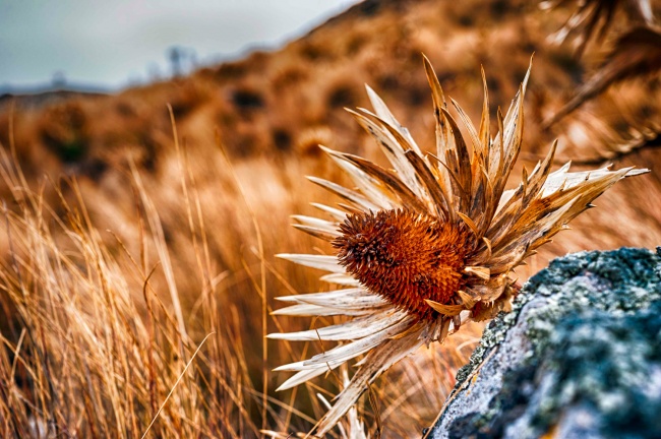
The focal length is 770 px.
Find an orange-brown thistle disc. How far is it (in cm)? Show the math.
Pixel: (405, 257)
Edge pixels: (336, 238), (464, 276)
Span in pixels = √((464 - 336)² + (276 - 238)²) = 134 px
True span ≈ 3.4 cm
Depth = focal length · true span / span in pixels = 770 · 3.4 / 134 = 19.5 cm
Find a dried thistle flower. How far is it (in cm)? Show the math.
Pixel: (427, 238)
Edge pixels: (281, 387), (528, 76)
Span in pixels = √((528 - 281)² + (387 - 76)²) = 397 px
True span ≈ 10.3 cm
Depth = focal length · true span / span in pixels = 770 · 10.3 / 397 = 20.0 cm
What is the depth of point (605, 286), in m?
0.170
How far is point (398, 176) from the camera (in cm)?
21.9
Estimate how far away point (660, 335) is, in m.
0.141
